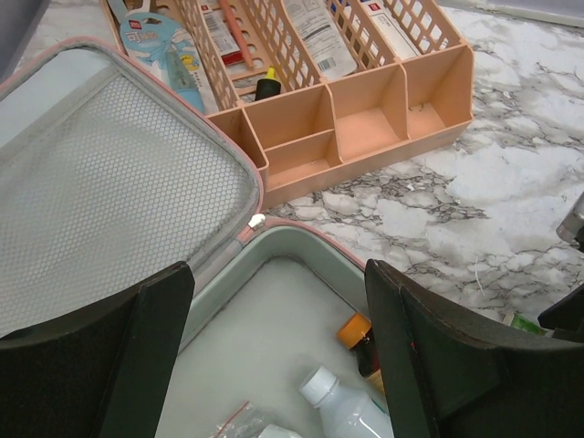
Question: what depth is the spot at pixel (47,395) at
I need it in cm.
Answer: 6.1

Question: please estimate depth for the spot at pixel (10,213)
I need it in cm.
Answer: 25.1

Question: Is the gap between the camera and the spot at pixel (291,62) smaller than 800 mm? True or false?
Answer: True

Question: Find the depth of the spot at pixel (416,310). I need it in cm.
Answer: 9.1

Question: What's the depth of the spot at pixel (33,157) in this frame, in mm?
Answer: 258

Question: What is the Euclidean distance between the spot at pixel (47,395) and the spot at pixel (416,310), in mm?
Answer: 80

